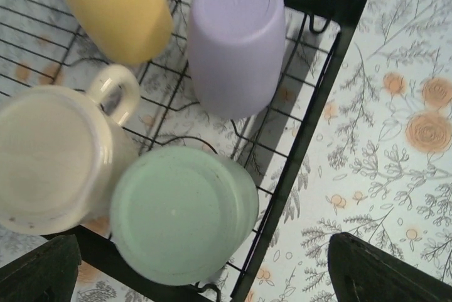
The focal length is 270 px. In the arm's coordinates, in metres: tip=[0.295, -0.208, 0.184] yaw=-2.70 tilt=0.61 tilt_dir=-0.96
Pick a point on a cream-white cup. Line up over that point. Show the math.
Cream-white cup: at (42, 167)
Going straight down, the gripper lands at: (207, 238)
Offset right in the picture ≈ -0.113 m
Offset up in the picture ≈ 0.037 m
Picture right, in the arm's axes = (cos(yaw), sin(yaw)) = (cos(-2.70), sin(-2.70)) = (-0.904, -0.427)
Picture up, in the arm's axes = (-sin(yaw), cos(yaw)) = (0.427, -0.904)
Move = offset right · picture right + offset up · picture up = -0.113 · (-0.904, -0.427) + 0.037 · (0.427, -0.904) = (0.118, 0.015) m
Target = tip + move = (0.295, -0.208) + (0.118, 0.015) = (0.413, -0.193) m
Length of the move = √(0.118² + 0.015²) = 0.119 m
Lined up before moving (within 0.02 m)? 0.119 ≥ 0.02, so no
